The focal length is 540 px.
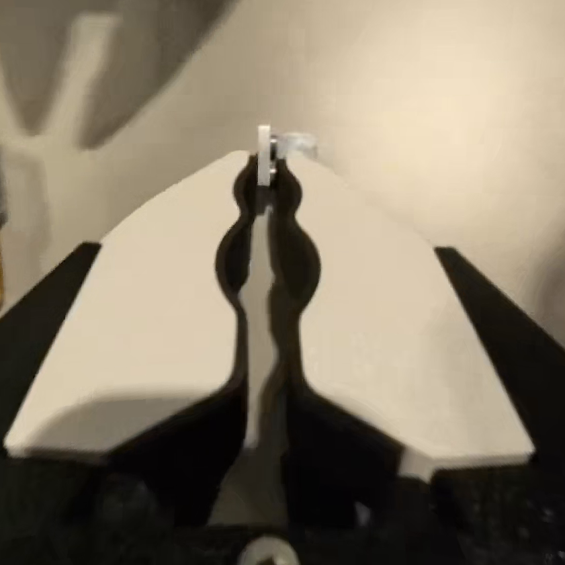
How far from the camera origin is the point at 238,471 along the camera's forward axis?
0.506 feet

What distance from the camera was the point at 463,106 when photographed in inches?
5.92

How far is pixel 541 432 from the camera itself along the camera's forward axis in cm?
7.1

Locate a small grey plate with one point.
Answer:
[267,156]

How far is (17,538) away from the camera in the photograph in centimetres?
6.0
